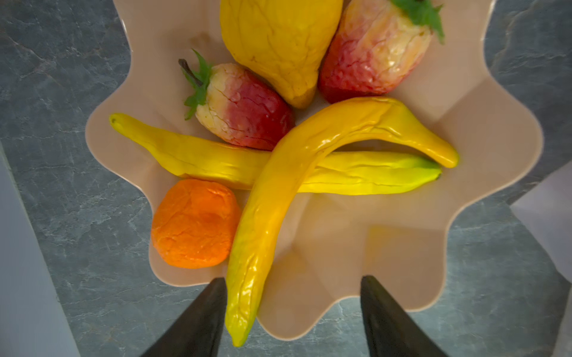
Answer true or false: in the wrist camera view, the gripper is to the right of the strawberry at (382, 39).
False
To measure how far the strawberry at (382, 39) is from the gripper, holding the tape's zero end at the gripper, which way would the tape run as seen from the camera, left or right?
Right
